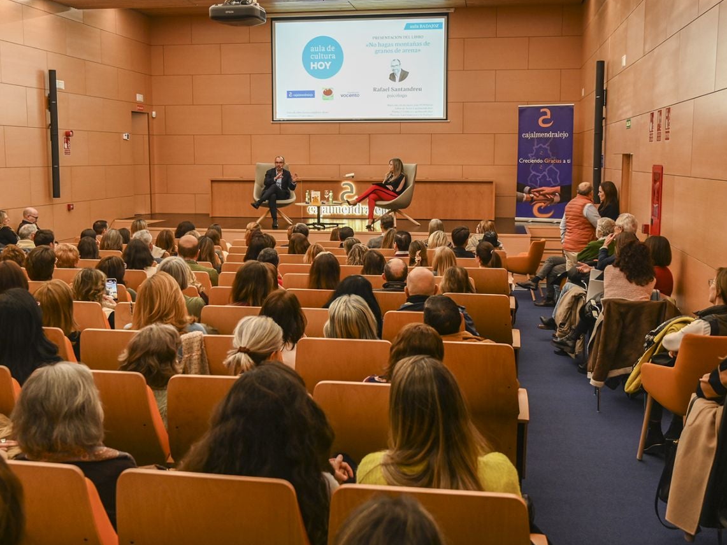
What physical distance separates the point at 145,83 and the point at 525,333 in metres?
11.4

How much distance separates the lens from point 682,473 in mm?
3509

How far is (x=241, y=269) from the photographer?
478 cm

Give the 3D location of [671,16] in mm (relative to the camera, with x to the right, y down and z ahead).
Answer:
(3003, -2498, 7377)

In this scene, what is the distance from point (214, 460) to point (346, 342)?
1.58m

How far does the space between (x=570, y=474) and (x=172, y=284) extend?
251 cm

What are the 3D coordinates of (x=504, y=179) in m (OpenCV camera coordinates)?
(2.89, -1.91, 15.54)

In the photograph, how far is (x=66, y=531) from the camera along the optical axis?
82.1 inches

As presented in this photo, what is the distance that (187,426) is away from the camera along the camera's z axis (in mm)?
3177

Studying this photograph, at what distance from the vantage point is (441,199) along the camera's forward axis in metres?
15.1

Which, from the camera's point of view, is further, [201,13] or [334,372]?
[201,13]

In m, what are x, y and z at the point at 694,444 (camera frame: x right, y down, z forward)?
(1.50, 0.78, 3.47)

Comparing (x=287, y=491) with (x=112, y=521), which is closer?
(x=287, y=491)

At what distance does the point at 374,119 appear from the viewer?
51.2 feet

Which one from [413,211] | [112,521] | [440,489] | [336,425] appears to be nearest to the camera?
[440,489]

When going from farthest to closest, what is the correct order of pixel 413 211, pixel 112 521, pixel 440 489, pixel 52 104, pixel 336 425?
pixel 413 211
pixel 52 104
pixel 336 425
pixel 112 521
pixel 440 489

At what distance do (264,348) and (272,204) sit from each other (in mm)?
10450

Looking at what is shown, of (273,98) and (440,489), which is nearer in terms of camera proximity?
(440,489)

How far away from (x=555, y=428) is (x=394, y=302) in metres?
1.39

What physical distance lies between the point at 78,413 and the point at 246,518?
2.28ft

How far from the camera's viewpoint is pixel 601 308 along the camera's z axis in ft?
19.5

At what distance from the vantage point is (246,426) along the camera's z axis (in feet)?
6.82

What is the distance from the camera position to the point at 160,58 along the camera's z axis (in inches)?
647
